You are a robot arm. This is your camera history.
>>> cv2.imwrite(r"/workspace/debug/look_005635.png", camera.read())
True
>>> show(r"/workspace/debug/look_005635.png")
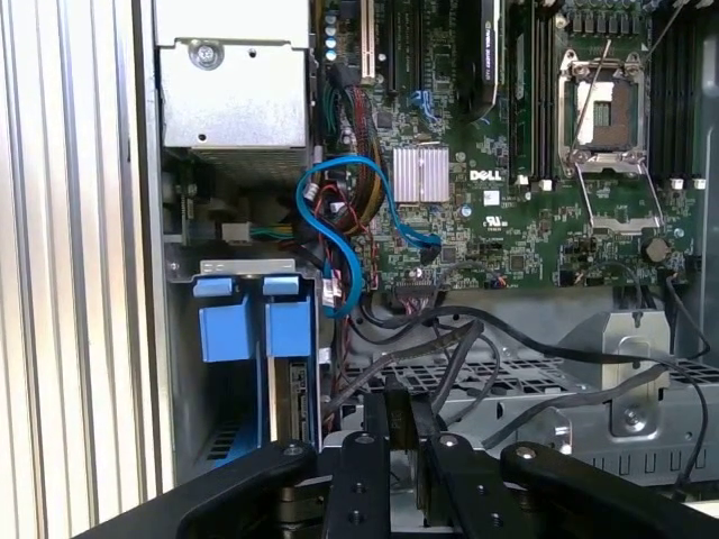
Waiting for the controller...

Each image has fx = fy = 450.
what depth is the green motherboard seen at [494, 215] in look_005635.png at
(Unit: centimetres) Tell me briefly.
36.2 cm.
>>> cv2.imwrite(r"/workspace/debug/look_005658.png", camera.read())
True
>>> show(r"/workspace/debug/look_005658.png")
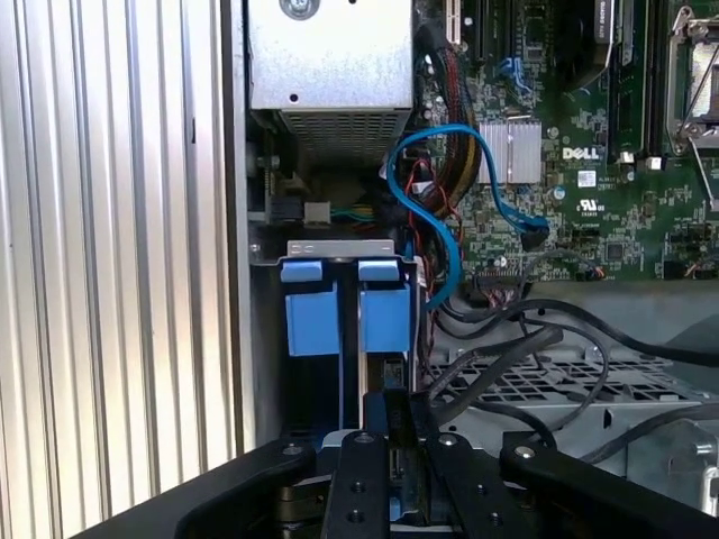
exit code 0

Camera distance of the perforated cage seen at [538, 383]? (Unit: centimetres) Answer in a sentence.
It's roughly 28.6 cm from the lens.
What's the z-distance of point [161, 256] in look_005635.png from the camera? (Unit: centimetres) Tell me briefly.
Approximately 19.2 cm.
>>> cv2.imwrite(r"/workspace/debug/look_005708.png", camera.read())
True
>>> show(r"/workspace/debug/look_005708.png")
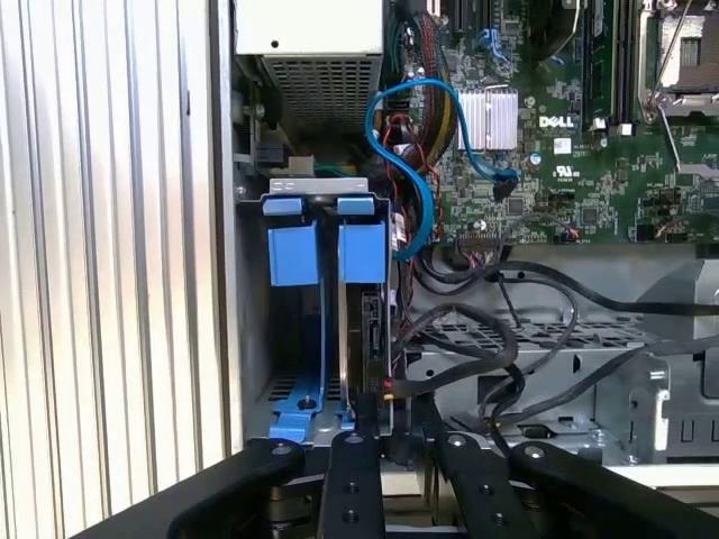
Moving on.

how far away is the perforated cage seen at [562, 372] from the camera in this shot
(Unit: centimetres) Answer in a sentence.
I'd estimate 26.7 cm.
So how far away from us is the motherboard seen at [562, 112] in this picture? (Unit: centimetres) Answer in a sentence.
It's about 33.3 cm away.
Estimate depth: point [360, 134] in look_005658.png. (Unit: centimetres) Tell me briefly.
Roughly 21.0 cm from the viewpoint.
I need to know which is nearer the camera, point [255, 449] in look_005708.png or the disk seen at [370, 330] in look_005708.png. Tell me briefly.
point [255, 449] in look_005708.png
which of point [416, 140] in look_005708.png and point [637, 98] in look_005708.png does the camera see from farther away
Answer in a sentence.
Point [637, 98] in look_005708.png is deeper.
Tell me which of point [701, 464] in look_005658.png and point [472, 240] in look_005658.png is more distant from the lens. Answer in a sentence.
The more distant is point [472, 240] in look_005658.png.
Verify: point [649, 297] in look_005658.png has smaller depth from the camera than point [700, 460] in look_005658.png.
No
